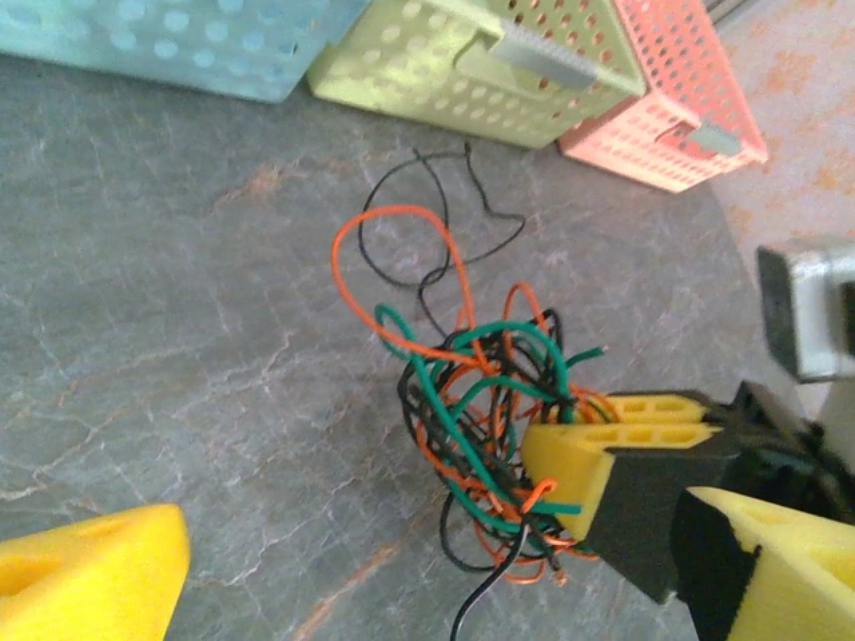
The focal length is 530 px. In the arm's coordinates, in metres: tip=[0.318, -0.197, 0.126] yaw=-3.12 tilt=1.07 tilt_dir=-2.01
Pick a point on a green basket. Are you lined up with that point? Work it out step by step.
Green basket: at (515, 72)
Where the gripper would land if lowered vertically: (218, 545)
Offset right in the picture ≈ 0.095 m
Offset up in the picture ≈ 0.230 m
Picture right, in the arm's axes = (cos(yaw), sin(yaw)) = (cos(-3.12), sin(-3.12)) = (-1.000, -0.022)
Picture up, in the arm's axes = (-sin(yaw), cos(yaw)) = (0.022, -1.000)
Move = offset right × picture right + offset up × picture up = 0.095 × (-1.000, -0.022) + 0.230 × (0.022, -1.000) = (-0.090, -0.232) m
Target = tip + move = (0.318, -0.197) + (-0.090, -0.232) = (0.228, -0.429) m
Distance to move = √((-0.090)² + (-0.232)²) = 0.249 m
Lined up (within 0.02 m)? 0.249 ≥ 0.02, so no
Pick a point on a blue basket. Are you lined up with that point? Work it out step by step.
Blue basket: at (250, 50)
Where the gripper would land if lowered vertically: (218, 545)
Offset right in the picture ≈ -0.030 m (measured parallel to the ground, though from here the point appears right of the landing spot)
Offset up in the picture ≈ 0.182 m
Picture right, in the arm's axes = (cos(yaw), sin(yaw)) = (cos(-3.12), sin(-3.12)) = (-1.000, -0.022)
Picture up, in the arm's axes = (-sin(yaw), cos(yaw)) = (0.022, -1.000)
Move = offset right × picture right + offset up × picture up = -0.030 × (-1.000, -0.022) + 0.182 × (0.022, -1.000) = (0.034, -0.181) m
Target = tip + move = (0.318, -0.197) + (0.034, -0.181) = (0.352, -0.378) m
Distance to move = √(0.034² + (-0.181)²) = 0.184 m
Lined up (within 0.02 m)? 0.184 ≥ 0.02, so no
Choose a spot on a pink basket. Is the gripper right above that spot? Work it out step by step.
Pink basket: at (684, 134)
Where the gripper would land if lowered vertically: (218, 545)
Offset right in the picture ≈ 0.275 m
Offset up in the picture ≈ 0.291 m
Picture right, in the arm's axes = (cos(yaw), sin(yaw)) = (cos(-3.12), sin(-3.12)) = (-1.000, -0.022)
Picture up, in the arm's axes = (-sin(yaw), cos(yaw)) = (0.022, -1.000)
Move = offset right × picture right + offset up × picture up = 0.275 × (-1.000, -0.022) + 0.291 × (0.022, -1.000) = (-0.269, -0.297) m
Target = tip + move = (0.318, -0.197) + (-0.269, -0.297) = (0.049, -0.494) m
Distance to move = √((-0.269)² + (-0.297)²) = 0.401 m
Lined up (within 0.02 m)? 0.401 ≥ 0.02, so no
